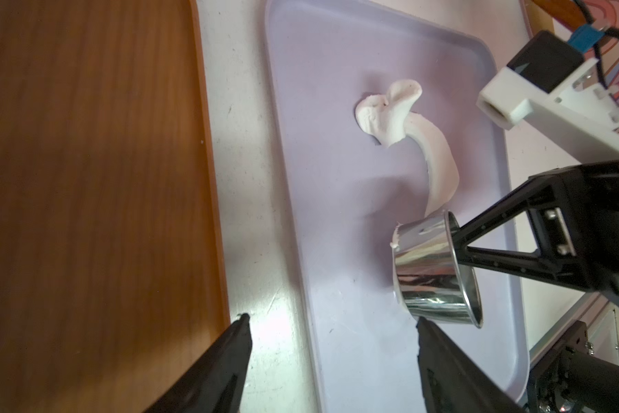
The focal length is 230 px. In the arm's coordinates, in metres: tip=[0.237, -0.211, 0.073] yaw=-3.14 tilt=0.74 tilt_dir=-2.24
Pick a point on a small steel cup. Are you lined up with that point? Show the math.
Small steel cup: at (437, 290)
Spot straight below the gripper: (284, 294)
Gap right in the picture ≈ 0.080 m
Gap up in the picture ≈ 0.005 m
Picture right, in the arm's axes = (cos(yaw), sin(yaw)) = (cos(-3.14), sin(-3.14)) = (-1.000, -0.002)
Picture up, in the arm's axes = (-sin(yaw), cos(yaw)) = (0.002, -1.000)
Move = gap right · picture right + gap up · picture up = 0.080 · (-1.000, -0.002) + 0.005 · (0.002, -1.000) = (-0.080, -0.005) m
Goal = tip + move = (0.237, -0.211) + (-0.080, -0.005) = (0.157, -0.216) m
Length of the move = √((-0.080)² + (-0.005)²) = 0.080 m
Lined up (within 0.02 m)? 0.080 ≥ 0.02, so no
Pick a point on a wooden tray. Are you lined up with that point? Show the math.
Wooden tray: at (113, 295)
Spot straight below the gripper: (284, 294)
Gap right in the picture ≈ -0.082 m
Gap up in the picture ≈ 0.012 m
Picture right, in the arm's axes = (cos(yaw), sin(yaw)) = (cos(-3.14), sin(-3.14)) = (-1.000, -0.002)
Picture up, in the arm's axes = (-sin(yaw), cos(yaw)) = (0.002, -1.000)
Move = gap right · picture right + gap up · picture up = -0.082 · (-1.000, -0.002) + 0.012 · (0.002, -1.000) = (0.082, -0.012) m
Goal = tip + move = (0.237, -0.211) + (0.082, -0.012) = (0.319, -0.223) m
Length of the move = √(0.082² + (-0.012)²) = 0.083 m
Lined up (within 0.02 m)? 0.083 ≥ 0.02, so no
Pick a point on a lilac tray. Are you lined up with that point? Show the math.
Lilac tray: at (342, 46)
Spot straight below the gripper: (284, 294)
Gap right in the picture ≈ 0.040 m
Gap up in the picture ≈ 0.168 m
Picture right, in the arm's axes = (cos(yaw), sin(yaw)) = (cos(-3.14), sin(-3.14)) = (-1.000, -0.002)
Picture up, in the arm's axes = (-sin(yaw), cos(yaw)) = (0.002, -1.000)
Move = gap right · picture right + gap up · picture up = 0.040 · (-1.000, -0.002) + 0.168 · (0.002, -1.000) = (-0.040, -0.168) m
Goal = tip + move = (0.237, -0.211) + (-0.040, -0.168) = (0.197, -0.379) m
Length of the move = √((-0.040)² + (-0.168)²) = 0.173 m
Lined up (within 0.02 m)? 0.173 ≥ 0.02, so no
